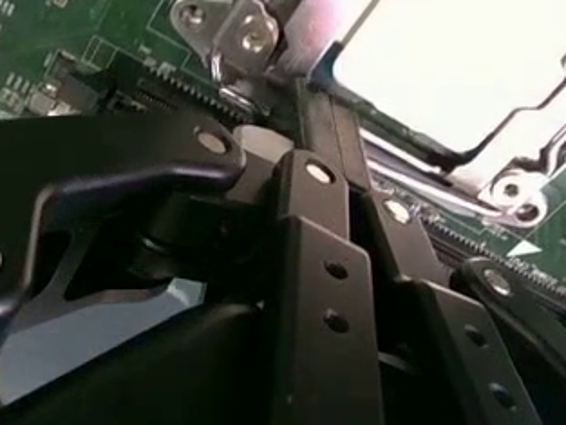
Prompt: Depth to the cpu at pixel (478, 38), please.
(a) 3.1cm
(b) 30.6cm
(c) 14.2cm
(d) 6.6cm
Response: (c) 14.2cm

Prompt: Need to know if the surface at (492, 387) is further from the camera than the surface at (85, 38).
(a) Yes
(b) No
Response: (b) No

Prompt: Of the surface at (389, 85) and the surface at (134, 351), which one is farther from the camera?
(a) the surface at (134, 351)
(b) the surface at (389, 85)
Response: (b) the surface at (389, 85)

